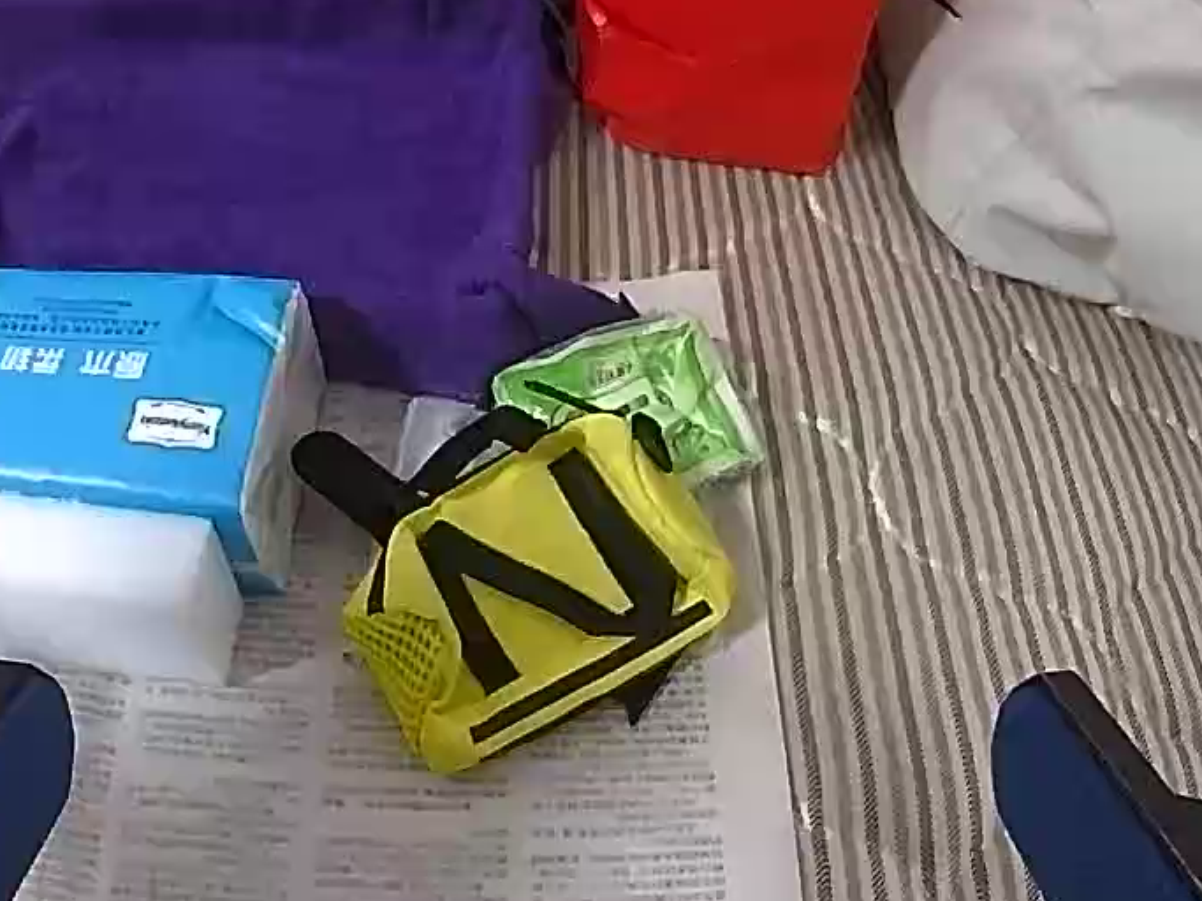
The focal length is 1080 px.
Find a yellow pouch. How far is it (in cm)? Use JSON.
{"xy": [546, 576], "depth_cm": 30.2}
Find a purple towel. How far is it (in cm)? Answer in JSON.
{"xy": [340, 138], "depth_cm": 45.3}
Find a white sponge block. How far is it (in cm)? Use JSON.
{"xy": [67, 583], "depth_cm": 26.9}
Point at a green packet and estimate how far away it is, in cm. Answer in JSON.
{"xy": [664, 368], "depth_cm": 34.5}
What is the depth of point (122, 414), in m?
0.29
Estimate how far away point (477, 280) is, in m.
0.36
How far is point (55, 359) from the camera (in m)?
0.30
